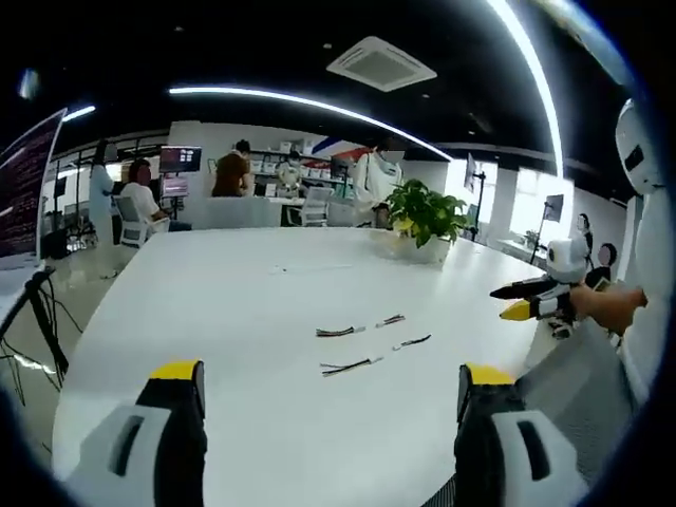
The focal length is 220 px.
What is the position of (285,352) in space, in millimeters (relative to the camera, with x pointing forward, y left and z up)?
(313, 75, -136)

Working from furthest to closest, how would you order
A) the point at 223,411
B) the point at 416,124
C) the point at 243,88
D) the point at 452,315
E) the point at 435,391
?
the point at 416,124, the point at 243,88, the point at 452,315, the point at 435,391, the point at 223,411

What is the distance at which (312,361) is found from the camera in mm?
302

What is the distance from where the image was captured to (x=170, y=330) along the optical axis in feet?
0.965

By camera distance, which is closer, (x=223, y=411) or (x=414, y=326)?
(x=223, y=411)

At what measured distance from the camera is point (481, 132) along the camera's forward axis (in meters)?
3.517

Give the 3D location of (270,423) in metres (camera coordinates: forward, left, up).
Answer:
(0.192, 0.071, -0.177)

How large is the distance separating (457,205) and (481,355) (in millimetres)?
595

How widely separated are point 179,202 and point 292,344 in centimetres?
333.5

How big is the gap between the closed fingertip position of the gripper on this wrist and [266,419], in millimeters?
161

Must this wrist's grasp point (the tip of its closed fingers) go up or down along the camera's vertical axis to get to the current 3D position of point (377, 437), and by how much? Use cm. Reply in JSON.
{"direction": "down", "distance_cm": 14.2}

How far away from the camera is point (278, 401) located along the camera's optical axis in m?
0.223

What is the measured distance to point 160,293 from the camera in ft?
1.281

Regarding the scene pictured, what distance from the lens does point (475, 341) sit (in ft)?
1.202

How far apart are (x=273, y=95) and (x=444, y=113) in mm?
3290

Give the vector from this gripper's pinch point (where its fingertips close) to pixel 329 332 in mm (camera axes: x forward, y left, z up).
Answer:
(251, 8, -71)

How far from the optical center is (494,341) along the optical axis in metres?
0.363

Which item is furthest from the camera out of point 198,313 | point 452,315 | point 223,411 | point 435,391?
point 452,315

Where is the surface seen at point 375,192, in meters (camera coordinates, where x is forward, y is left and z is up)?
(1.593, -0.300, 0.519)

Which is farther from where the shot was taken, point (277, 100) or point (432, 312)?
point (277, 100)

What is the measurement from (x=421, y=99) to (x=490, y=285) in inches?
153.18

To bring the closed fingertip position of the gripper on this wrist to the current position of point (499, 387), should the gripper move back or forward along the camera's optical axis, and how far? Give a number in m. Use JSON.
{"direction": "back", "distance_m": 0.058}

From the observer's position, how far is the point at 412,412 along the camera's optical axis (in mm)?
221

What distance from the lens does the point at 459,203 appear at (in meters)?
0.731

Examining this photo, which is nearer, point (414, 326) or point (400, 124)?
point (414, 326)

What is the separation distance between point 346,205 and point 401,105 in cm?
251.1

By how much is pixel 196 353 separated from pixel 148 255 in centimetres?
57.8
